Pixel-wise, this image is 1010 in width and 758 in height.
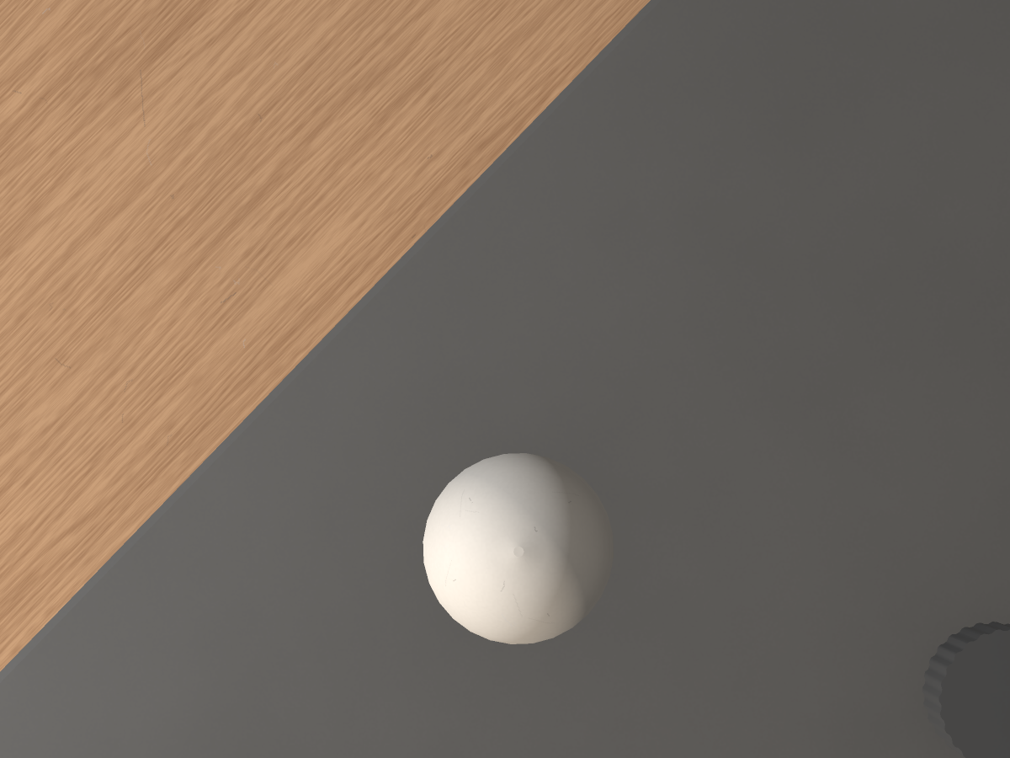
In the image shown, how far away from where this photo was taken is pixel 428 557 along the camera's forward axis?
0.574 meters

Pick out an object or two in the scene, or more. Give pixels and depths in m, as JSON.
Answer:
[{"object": "ball", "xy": [518, 548], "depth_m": 0.561}]

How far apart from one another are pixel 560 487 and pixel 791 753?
3.53 inches

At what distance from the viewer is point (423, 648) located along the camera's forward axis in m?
0.603

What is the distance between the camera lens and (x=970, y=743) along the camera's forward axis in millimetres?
579

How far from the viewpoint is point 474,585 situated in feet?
1.852

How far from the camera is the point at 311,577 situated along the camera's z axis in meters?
0.603

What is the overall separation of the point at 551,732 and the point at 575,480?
2.59 inches

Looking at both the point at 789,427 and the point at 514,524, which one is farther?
the point at 789,427

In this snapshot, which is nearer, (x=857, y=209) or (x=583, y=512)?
(x=583, y=512)

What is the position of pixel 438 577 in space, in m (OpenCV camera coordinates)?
(-0.015, 0.044, 0.572)

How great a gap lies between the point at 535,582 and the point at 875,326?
10.7cm

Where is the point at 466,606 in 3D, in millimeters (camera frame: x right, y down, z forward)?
(-8, 50, 569)

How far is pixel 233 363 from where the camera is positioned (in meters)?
1.391

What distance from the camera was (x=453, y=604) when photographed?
57.2 cm

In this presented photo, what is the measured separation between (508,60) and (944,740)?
840mm

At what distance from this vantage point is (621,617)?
0.603 metres
